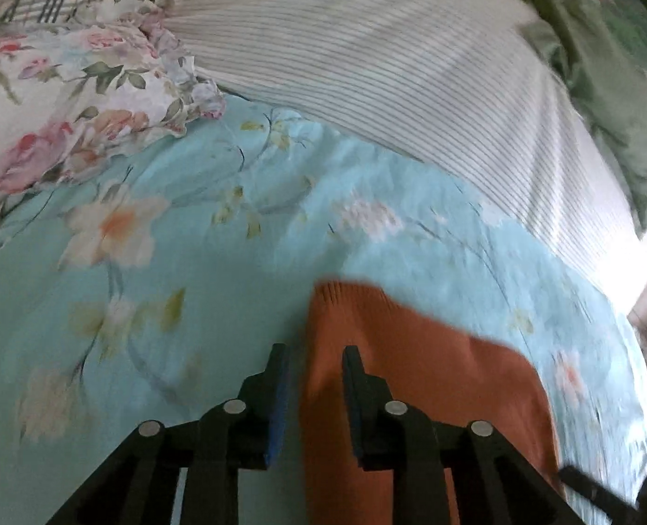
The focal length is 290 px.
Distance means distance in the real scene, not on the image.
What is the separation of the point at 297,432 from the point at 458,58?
0.448 m

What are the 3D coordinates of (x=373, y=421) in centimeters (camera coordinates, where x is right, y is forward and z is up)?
(1.5, 7.7, -4.8)

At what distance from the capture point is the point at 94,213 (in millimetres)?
185

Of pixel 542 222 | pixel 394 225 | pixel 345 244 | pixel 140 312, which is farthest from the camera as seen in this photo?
pixel 542 222

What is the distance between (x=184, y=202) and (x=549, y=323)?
484mm

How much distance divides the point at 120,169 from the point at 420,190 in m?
0.349

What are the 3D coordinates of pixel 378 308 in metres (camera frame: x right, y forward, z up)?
(0.036, 0.181, -0.029)

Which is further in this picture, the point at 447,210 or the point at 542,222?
the point at 542,222

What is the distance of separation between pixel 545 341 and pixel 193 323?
419 millimetres

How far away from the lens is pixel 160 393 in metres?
0.131

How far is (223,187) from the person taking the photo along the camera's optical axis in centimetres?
24.6

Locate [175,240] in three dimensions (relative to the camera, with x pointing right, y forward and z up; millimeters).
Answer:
(-113, 199, 18)

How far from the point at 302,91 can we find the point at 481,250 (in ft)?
1.056

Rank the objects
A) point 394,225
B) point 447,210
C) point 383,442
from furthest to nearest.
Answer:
point 447,210, point 394,225, point 383,442

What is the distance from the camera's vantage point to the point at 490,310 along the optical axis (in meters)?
0.285

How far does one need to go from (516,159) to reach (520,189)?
0.059m

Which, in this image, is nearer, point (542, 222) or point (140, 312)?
point (140, 312)

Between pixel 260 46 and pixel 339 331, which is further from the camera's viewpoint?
pixel 260 46

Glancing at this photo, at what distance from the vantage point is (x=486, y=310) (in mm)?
282

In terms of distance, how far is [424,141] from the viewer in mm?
376

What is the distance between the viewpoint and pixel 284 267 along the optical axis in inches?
8.61

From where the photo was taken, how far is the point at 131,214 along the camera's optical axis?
19.9 centimetres

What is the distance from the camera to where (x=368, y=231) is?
0.911ft
